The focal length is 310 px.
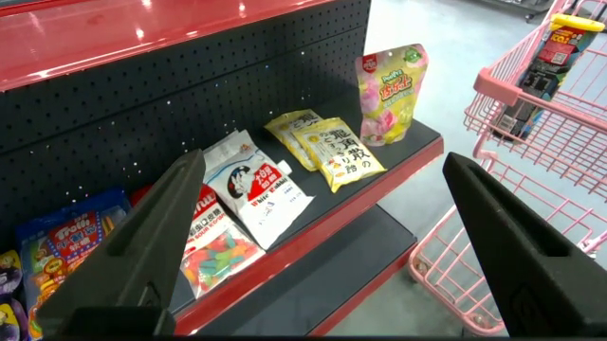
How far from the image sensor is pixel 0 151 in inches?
17.90

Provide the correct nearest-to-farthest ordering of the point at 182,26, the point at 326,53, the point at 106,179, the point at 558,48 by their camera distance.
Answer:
the point at 182,26 < the point at 558,48 < the point at 106,179 < the point at 326,53

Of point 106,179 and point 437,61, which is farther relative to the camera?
point 437,61

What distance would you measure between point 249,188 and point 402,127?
0.376 metres

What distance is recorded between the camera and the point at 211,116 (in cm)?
64.9

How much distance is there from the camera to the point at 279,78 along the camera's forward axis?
0.704 m

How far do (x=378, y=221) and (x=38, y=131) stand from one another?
0.891 metres

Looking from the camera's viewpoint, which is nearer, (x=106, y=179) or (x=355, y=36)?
(x=106, y=179)

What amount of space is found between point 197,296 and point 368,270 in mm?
585

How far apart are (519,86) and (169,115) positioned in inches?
24.85

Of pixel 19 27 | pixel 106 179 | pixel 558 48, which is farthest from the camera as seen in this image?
pixel 106 179

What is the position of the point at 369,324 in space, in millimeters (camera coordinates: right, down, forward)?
(201, 437, 926)

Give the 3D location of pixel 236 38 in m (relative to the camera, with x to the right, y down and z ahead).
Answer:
(-0.127, -0.271, 0.589)

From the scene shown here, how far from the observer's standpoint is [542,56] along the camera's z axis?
1.583 feet

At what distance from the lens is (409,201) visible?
3.852 feet

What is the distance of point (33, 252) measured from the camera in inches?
19.38

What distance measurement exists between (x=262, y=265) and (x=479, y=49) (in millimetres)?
2461

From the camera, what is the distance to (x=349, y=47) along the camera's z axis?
0.785m

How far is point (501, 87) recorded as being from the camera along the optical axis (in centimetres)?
50.0

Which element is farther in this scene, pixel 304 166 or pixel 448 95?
pixel 448 95

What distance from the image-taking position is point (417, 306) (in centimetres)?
96.2

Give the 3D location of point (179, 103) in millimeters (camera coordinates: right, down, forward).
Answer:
(-236, -145, 589)

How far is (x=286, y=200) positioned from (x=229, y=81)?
27.5 centimetres
